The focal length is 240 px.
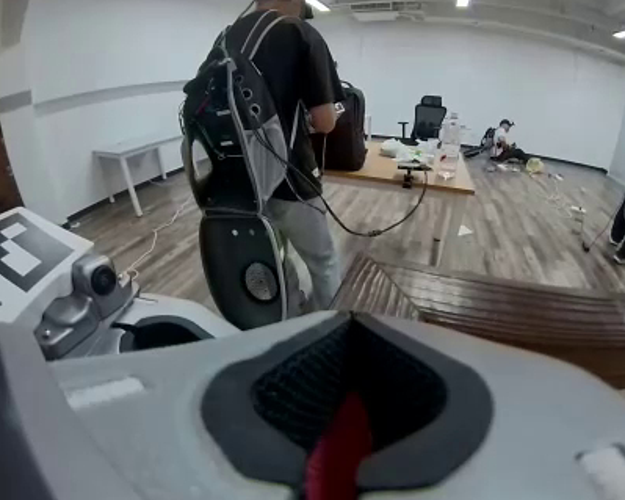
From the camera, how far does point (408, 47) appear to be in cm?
335.8

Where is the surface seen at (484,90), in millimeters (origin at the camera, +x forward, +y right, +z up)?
(3116, 3246, 2951)

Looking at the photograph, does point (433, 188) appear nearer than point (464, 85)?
Yes

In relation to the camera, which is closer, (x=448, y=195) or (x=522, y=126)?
(x=448, y=195)

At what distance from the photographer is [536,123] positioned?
2.928 metres

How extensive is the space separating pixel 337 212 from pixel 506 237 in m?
1.532

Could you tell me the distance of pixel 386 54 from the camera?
3.600 m

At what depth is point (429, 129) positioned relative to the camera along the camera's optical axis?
2.572 metres

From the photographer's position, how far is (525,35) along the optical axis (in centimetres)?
217.4

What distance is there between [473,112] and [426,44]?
5.479 feet

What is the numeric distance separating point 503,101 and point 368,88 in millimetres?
2797

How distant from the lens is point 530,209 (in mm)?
1905

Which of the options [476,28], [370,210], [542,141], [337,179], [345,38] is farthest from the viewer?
[345,38]

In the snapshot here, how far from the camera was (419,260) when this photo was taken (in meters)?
1.562

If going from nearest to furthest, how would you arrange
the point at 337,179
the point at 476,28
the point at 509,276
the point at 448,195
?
the point at 448,195 → the point at 337,179 → the point at 509,276 → the point at 476,28

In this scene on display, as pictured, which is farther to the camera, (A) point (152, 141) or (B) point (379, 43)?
(B) point (379, 43)

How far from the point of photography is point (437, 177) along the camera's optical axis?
3.033 feet

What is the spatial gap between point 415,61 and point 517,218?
3.784m

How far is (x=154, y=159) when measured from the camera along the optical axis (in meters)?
3.057

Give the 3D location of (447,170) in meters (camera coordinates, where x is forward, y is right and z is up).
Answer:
(0.935, 0.615, 0.352)

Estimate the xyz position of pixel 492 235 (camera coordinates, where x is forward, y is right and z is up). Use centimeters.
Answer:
(166.6, 150.0, 6.1)

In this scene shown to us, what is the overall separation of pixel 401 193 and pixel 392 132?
9.044 ft

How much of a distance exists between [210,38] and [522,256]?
16.299 feet
